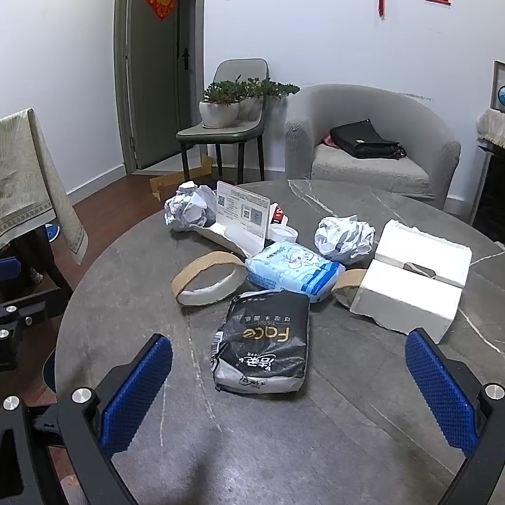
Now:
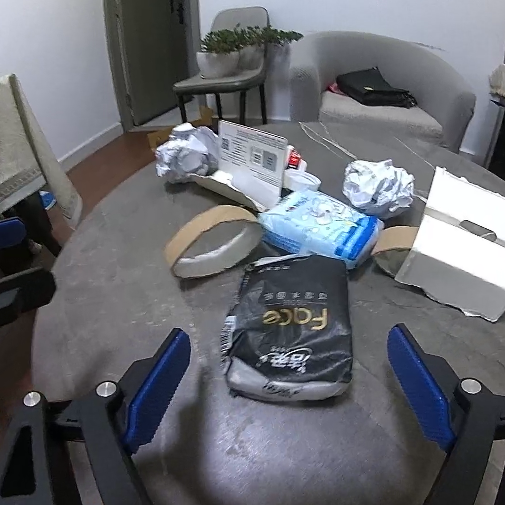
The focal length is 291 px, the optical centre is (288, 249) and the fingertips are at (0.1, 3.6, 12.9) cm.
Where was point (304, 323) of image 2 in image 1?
[272, 337]
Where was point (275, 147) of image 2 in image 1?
[260, 205]
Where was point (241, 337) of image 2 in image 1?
[225, 346]
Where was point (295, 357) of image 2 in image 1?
[264, 359]
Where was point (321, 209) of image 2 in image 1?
[294, 256]
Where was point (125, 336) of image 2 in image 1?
[136, 346]
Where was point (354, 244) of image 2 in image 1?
[316, 283]
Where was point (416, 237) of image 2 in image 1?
[364, 277]
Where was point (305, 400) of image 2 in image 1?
[271, 392]
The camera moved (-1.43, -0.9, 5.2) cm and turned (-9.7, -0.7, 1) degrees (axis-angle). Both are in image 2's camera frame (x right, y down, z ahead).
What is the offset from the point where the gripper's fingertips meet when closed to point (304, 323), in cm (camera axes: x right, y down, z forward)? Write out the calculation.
Match in image 1: (272, 337)
Lens distortion: small
With the camera's turn undone = (272, 337) rotated by (9.7, 0.7, -1) degrees = (277, 286)
Disparity in y = 286 − 323 = -37 px
Pixels from centre = 286 − 249 = 37 px
Depth = (focal length × move down − pixels from centre × move ahead) / disparity = (291 × (-0.9) − 37 × 5.2) / (-37) = (-261.9 − 192.4) / (-37) = -454.3 / (-37) = 12.3 cm
Right of the camera = (x − centre x) × depth / focal length = (304 − 288) × 12.3 / 291 = 0.7 cm
Down from the camera = (y − centre y) × depth / focal length = (323 − 249) × 12.3 / 291 = 3.1 cm
From the fingertips = (right, down, depth) − fingertips = (0.7, 3.1, 12.3) − (0.1, 3.6, 12.9) = (0.6, -0.5, -0.6) cm
If I closed now, would that point be between the fingertips? yes
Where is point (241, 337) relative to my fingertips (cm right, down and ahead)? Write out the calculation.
Match in image 1: (225, 346)
Lens distortion: small
With the camera's turn undone = (225, 346) rotated by (9.7, 0.7, -1) degrees = (232, 295)
Disparity in y = 295 − 337 = -42 px
Pixels from centre = 295 − 249 = 46 px
Depth = (focal length × move down − pixels from centre × move ahead) / disparity = (291 × (-0.9) − 46 × 5.2) / (-42) = (-261.9 − 239.2) / (-42) = -501.1 / (-42) = 11.9 cm
Right of the camera ≈ -2.0 cm
Down from the camera ≈ 3.8 cm
From the fingertips = (right, down, depth) − fingertips = (-2.0, 3.8, 11.9) − (0.1, 3.6, 12.9) = (-2.1, 0.2, -1.0) cm
If I closed now, would that point be between the fingertips? maybe
